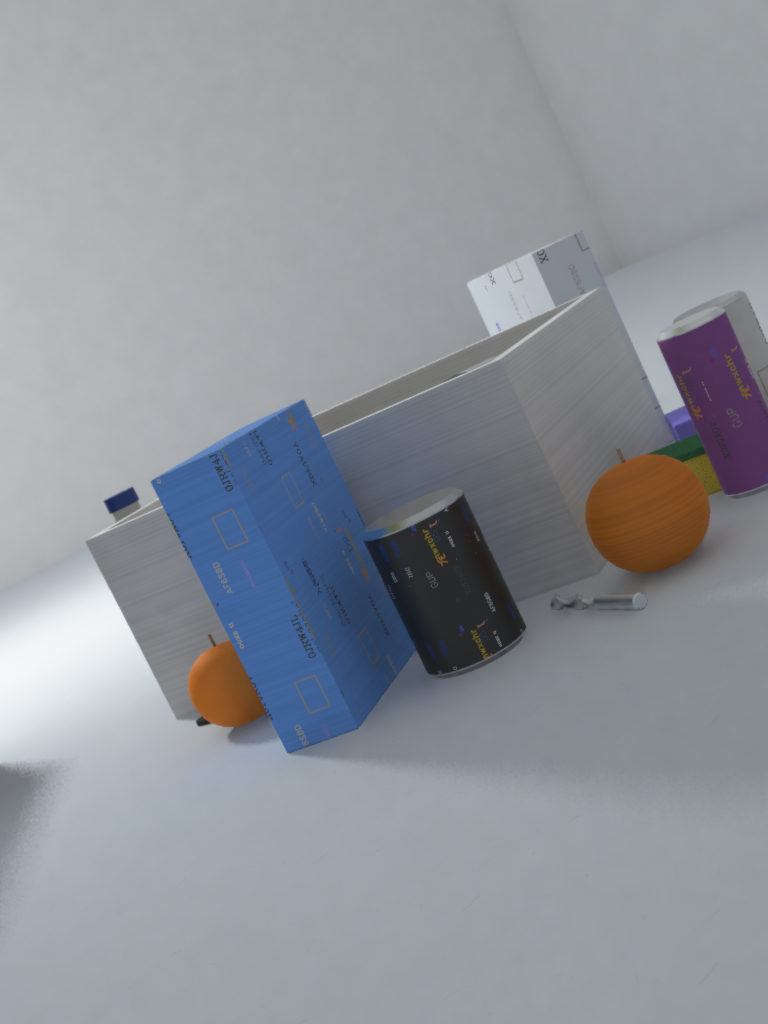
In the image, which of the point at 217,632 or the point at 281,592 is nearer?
the point at 281,592

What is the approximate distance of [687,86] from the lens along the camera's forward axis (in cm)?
408.6

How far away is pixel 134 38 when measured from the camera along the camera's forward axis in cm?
394.3

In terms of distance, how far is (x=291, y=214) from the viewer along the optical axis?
13.508 ft

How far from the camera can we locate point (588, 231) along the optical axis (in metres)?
4.603

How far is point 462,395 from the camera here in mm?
1021

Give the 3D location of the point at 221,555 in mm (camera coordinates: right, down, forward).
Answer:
(-105, 28, 922)

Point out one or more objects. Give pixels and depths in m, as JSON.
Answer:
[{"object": "can", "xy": [720, 398], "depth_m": 1.022}]

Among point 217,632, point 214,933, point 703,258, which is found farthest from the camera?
point 703,258

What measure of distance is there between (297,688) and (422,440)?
218 millimetres

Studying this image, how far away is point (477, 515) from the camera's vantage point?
104.6cm

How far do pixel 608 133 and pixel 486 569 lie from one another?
374.9 cm

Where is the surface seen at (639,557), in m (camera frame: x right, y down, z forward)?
(0.167, 0.030, 0.931)

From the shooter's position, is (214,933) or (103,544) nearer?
(214,933)

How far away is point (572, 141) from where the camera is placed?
4.574 metres

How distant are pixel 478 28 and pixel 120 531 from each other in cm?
368.0

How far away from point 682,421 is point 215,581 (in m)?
0.531

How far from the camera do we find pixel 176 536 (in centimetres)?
115.1
